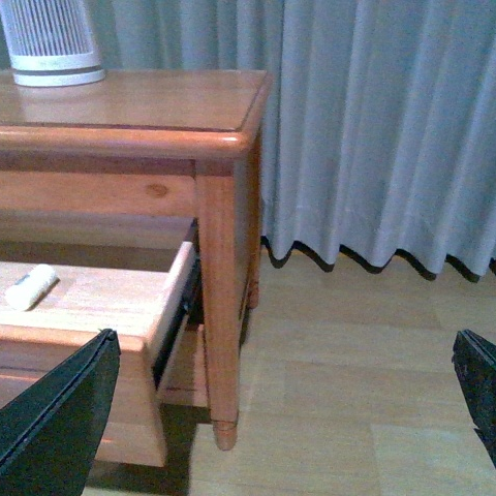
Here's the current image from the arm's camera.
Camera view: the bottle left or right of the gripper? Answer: left
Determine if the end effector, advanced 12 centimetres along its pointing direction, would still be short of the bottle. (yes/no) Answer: Yes
